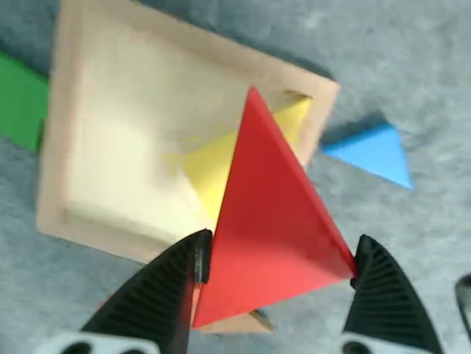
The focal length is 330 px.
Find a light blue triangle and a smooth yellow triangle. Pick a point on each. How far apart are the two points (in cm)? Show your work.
Light blue triangle: pixel (373, 150), depth: about 15.5 cm
Smooth yellow triangle: pixel (208, 164), depth: about 15.9 cm
Offset across the image: about 7.8 cm
Depth offset = 15.9 - 15.5 = 0.4 cm
Total distance = sqrt(offset across the image^2 + depth offset^2) = sqrt(7.8^2 + 0.4^2) = 7.8 cm
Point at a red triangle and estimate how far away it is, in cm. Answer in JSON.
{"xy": [287, 241], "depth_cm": 10.5}
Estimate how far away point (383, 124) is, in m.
0.16
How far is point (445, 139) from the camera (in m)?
0.16
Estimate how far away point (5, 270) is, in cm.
19.4
